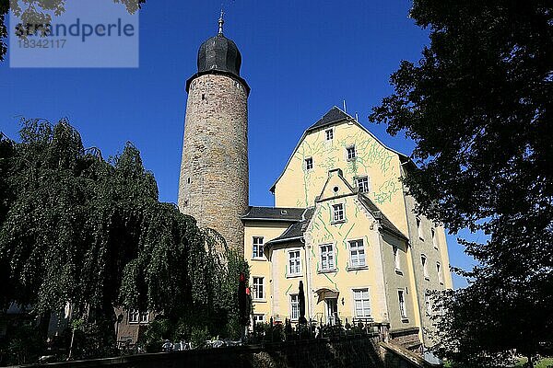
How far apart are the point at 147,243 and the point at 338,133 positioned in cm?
1955

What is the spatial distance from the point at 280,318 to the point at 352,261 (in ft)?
18.9

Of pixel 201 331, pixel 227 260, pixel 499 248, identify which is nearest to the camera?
pixel 499 248

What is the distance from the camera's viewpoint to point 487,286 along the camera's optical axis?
307 inches

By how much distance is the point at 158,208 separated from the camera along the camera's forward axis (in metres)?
13.0

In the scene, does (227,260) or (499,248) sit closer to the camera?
(499,248)

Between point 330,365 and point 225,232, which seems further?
point 225,232

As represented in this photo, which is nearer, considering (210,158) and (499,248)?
(499,248)

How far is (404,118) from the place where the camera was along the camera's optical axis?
818cm

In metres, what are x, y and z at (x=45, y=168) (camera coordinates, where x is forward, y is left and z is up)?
(12.73, 7.66, 0.50)

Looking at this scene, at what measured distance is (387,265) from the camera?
20.9 meters

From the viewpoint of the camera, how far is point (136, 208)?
1269cm

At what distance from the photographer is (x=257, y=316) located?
80.6 ft

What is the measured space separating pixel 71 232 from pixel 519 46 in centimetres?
1172

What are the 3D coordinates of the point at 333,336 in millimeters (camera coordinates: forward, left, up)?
(14875, -2197, -5911)

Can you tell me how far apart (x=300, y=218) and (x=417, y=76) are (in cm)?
1970

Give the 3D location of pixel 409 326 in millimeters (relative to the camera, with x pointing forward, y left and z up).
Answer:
(22109, -7671, -8202)

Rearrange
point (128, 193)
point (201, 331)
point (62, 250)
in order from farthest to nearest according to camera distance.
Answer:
point (201, 331) → point (128, 193) → point (62, 250)

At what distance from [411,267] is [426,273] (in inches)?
104

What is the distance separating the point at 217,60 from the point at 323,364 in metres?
24.5

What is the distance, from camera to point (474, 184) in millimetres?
7711

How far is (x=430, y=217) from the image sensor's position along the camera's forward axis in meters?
9.00

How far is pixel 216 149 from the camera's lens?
2816cm
